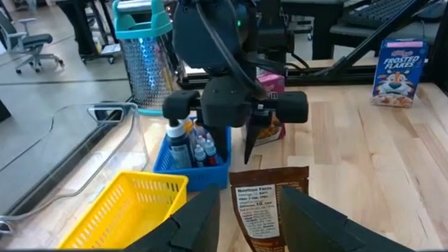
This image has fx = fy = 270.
the upright brown pouch seen at (264, 213) gripper-relative location (inches; use signs: + is right and down and forward): 1.2, 4.0, 5.5
